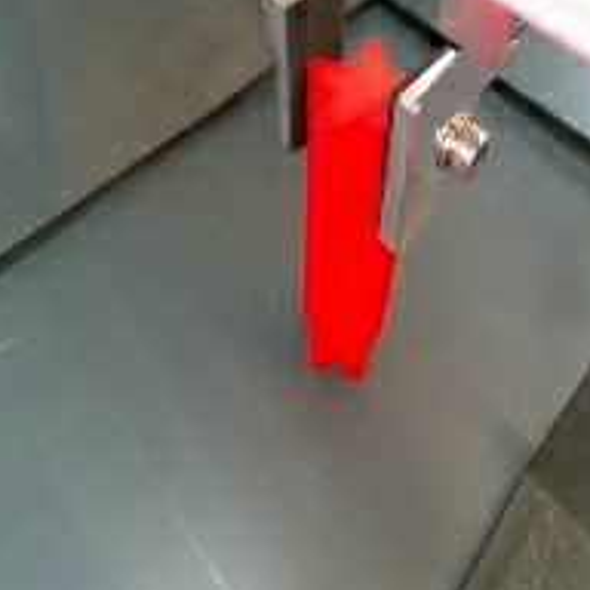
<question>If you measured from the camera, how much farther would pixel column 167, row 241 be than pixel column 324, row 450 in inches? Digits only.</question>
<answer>1.8</answer>
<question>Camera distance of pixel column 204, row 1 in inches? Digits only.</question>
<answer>10.2</answer>
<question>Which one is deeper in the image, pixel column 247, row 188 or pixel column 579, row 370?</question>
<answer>pixel column 247, row 188</answer>
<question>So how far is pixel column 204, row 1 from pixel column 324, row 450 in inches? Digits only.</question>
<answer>7.4</answer>
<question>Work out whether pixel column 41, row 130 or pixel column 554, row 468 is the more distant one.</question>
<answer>pixel column 41, row 130</answer>
